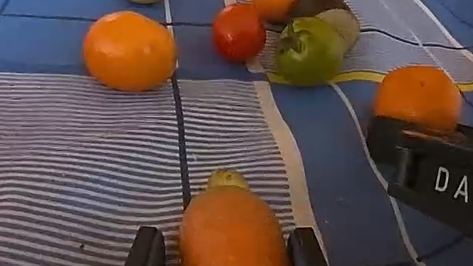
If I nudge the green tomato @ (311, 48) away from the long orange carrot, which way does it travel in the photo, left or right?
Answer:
Right
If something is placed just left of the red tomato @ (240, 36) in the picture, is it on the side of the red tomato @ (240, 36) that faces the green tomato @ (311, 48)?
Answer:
No
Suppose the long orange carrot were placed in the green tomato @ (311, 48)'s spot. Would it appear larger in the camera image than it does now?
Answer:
No
